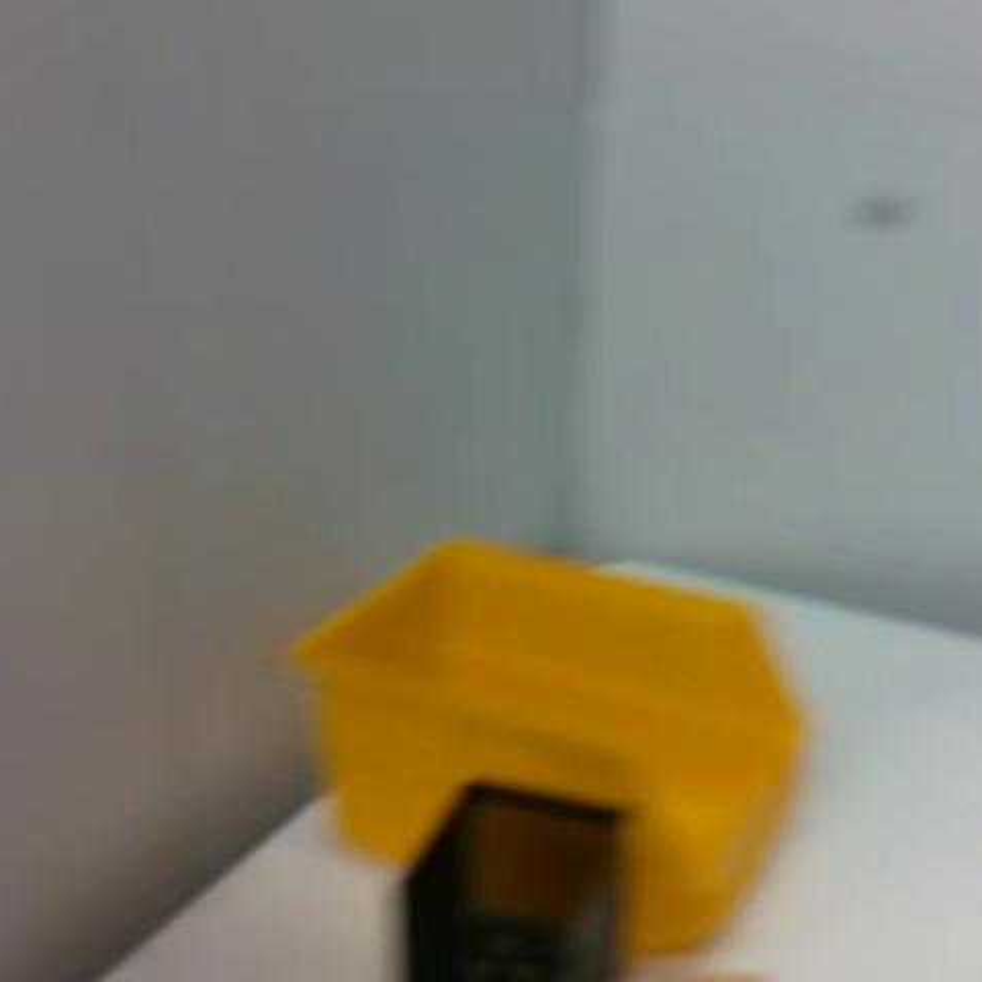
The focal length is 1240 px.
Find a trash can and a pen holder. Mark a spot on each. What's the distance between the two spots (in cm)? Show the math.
Trash can: pixel (561, 686), depth ≈ 67.4 cm
Pen holder: pixel (512, 893), depth ≈ 51.9 cm
Difference across the image ≈ 6.8 cm
Depth difference = 67.4 − 51.9 = 15.5 cm
Distance = √(difference across the image² + depth difference²) = √(6.8² + 15.5²) = 16.9 cm
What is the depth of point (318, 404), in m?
0.666
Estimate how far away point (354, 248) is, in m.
0.664
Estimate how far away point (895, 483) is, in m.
0.848
